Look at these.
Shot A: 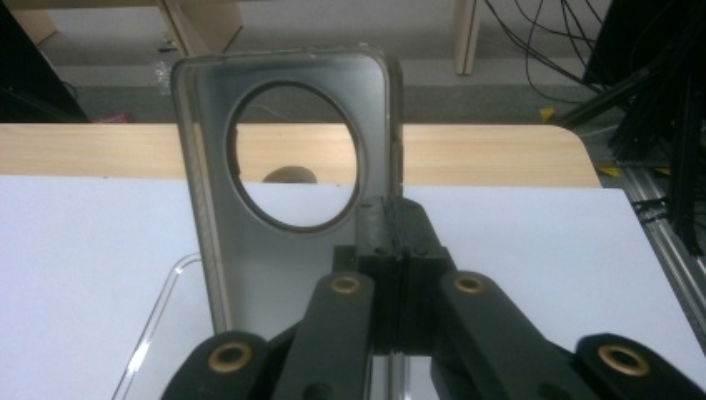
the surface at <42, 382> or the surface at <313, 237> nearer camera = The surface at <313, 237>
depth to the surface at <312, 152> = 32.5 centimeters
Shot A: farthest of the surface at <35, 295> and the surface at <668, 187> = The surface at <668, 187>
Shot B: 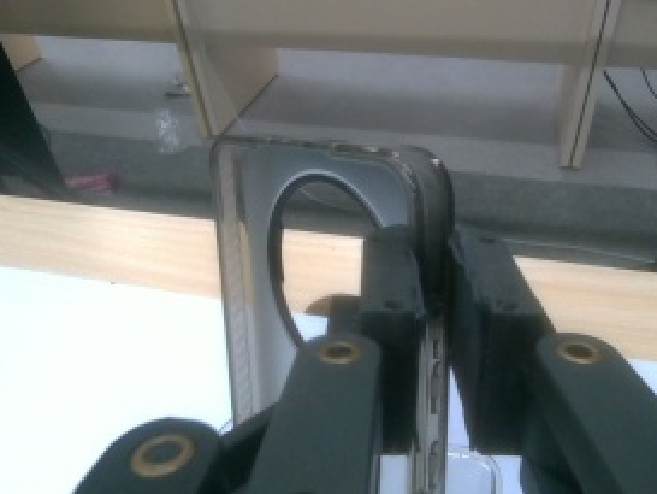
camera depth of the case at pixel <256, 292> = 14.9 centimeters
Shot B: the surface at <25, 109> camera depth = 132.6 centimeters
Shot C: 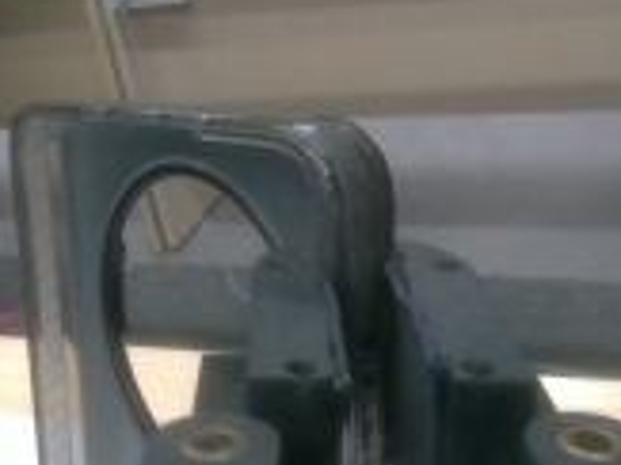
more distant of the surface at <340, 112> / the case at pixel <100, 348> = The surface at <340, 112>
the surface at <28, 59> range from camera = 182.5 centimeters
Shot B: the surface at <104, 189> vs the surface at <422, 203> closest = The surface at <422, 203>
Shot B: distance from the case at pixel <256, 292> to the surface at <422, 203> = 5.9 centimeters
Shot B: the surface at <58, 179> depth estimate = 146.1 centimeters
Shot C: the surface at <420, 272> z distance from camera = 10.5 centimeters
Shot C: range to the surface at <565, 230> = 185.3 centimeters
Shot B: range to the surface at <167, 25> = 161.7 centimeters
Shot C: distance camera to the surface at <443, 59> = 159.9 centimeters
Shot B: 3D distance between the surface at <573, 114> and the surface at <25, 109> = 146.2 centimeters
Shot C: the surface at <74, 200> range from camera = 14.4 centimeters
